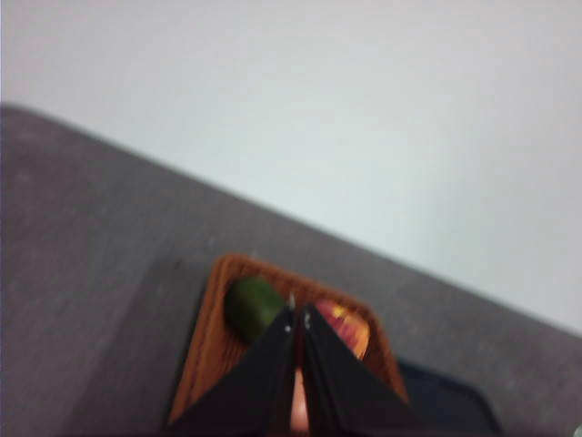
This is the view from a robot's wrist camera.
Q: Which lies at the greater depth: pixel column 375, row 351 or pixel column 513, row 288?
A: Pixel column 513, row 288.
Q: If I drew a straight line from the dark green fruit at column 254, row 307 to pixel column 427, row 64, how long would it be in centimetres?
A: 50.0 cm.
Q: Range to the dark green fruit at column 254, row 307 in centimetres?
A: 39.7 cm.
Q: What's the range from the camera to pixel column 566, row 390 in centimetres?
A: 68.8 cm.
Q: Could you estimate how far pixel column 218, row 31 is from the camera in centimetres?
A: 63.4 cm.
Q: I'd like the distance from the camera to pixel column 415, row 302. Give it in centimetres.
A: 71.3 cm.
